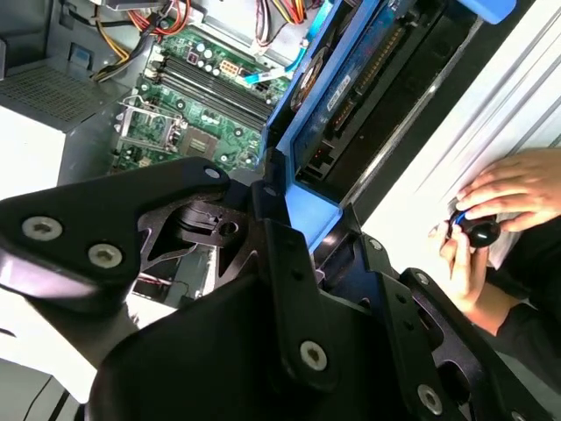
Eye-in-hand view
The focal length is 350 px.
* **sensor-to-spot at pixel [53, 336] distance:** 6.2 centimetres.
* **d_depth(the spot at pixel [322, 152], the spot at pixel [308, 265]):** 5.0 centimetres.
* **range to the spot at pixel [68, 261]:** 6.2 centimetres.
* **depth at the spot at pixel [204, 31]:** 37.3 centimetres.
